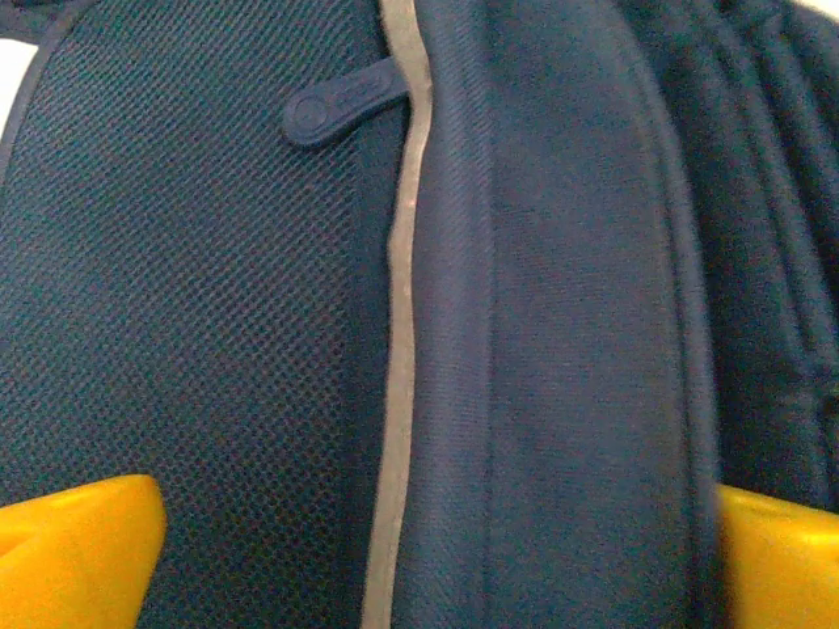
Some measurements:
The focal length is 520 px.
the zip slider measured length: 0.028 metres
